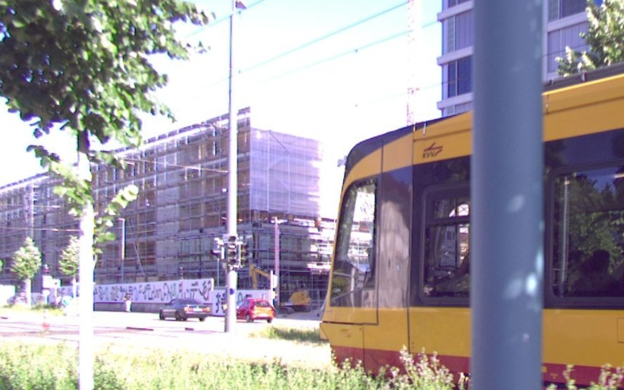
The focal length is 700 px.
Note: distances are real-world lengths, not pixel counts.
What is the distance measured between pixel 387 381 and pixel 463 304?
4.44 ft

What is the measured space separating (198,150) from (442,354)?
78.2m

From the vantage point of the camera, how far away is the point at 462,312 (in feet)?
23.5

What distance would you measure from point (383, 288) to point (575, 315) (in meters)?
2.89

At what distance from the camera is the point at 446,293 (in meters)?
7.35

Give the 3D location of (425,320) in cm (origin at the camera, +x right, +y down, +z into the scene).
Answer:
(125, 135, 756)

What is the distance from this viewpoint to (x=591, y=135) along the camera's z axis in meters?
6.22

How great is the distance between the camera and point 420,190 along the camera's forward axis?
792cm

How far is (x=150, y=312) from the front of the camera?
7250cm

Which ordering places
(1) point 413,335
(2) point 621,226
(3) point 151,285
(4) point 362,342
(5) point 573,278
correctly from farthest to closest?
(3) point 151,285 → (4) point 362,342 → (1) point 413,335 → (5) point 573,278 → (2) point 621,226

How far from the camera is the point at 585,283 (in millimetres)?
6125

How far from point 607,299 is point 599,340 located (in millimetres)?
376

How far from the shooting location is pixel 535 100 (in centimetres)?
292

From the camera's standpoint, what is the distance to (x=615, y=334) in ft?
18.8

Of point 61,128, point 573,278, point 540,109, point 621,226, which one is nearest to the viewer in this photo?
point 540,109

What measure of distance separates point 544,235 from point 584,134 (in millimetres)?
3836

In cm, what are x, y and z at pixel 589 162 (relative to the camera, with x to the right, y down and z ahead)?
(249, -31, 608)

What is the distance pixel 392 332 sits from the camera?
797cm

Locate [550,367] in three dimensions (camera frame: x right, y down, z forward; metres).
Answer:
(2.25, 1.57, 6.26)

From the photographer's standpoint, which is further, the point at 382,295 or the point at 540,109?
the point at 382,295

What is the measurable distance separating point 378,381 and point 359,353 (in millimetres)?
701

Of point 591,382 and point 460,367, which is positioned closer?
point 591,382
